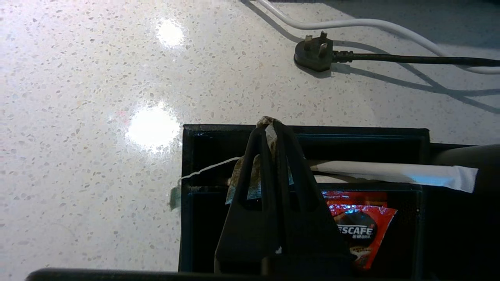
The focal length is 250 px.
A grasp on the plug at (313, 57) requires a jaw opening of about 3.9 cm.
